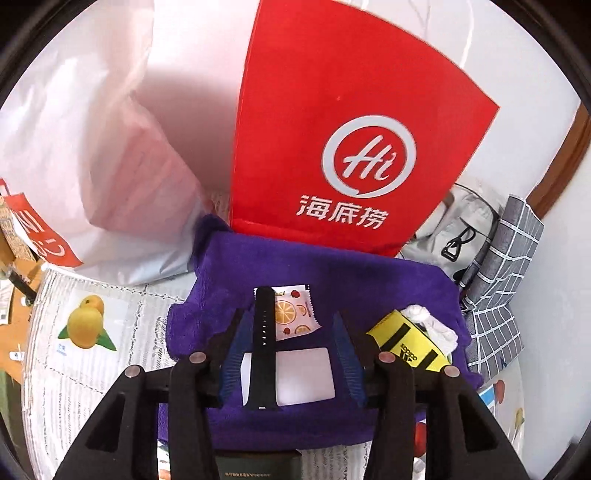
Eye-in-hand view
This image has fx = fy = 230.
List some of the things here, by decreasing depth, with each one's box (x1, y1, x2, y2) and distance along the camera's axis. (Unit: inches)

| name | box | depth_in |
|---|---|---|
| pink snack packet | [272, 285, 321, 341] | 9.2 |
| purple towel | [167, 216, 482, 451] | 9.0 |
| yellow adidas box | [368, 311, 450, 371] | 8.9 |
| black watch strap | [245, 287, 279, 410] | 6.1 |
| red paper bag | [231, 0, 498, 255] | 5.9 |

